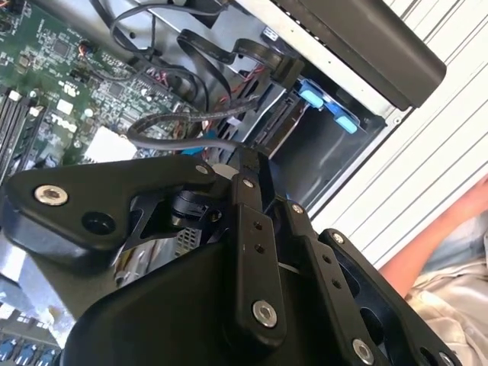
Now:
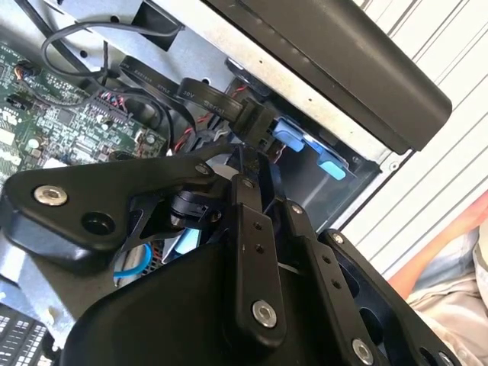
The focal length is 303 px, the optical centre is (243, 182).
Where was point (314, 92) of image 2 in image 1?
[333, 56]
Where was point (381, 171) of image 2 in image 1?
[386, 125]
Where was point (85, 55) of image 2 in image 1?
[133, 36]
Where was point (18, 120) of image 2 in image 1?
[77, 93]
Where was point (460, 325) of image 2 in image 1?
[468, 305]
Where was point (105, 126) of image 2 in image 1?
[149, 99]
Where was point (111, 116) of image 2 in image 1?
[154, 89]
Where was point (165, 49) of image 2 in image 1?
[209, 27]
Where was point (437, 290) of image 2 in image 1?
[446, 273]
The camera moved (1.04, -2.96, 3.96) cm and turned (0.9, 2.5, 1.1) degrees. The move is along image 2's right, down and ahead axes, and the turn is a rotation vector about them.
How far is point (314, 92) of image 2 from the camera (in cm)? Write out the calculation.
Same point in image 1: (333, 56)
Lens distortion: small
With the camera's turn undone = (333, 56) rotated by (-0.9, -2.5, -1.1) degrees = (316, 61)
Parallax in y = 61 - 92 = -31 px
Pixels from centre = 61 - 182 = -121 px
Depth = (focal length * move down - pixels from centre * move ahead) / parallax = (303 * (-2.96) - (-121) * 3.96) / (-31) = (-896.88 - (-479.16)) / (-31) = -417.72 / (-31) = 13.5 cm
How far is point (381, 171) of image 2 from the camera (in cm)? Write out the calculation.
Same point in image 1: (386, 125)
Lens distortion: small
With the camera's turn undone = (386, 125) rotated by (-0.9, -2.5, -1.1) degrees = (369, 128)
Parallax in y = 128 - 171 = -43 px
Pixels from centre = 128 - 182 = -54 px
Depth = (focal length * move down - pixels from centre * move ahead) / parallax = (303 * (-2.96) - (-54) * 3.96) / (-43) = (-896.88 - (-213.84)) / (-43) = -683.04 / (-43) = 15.9 cm
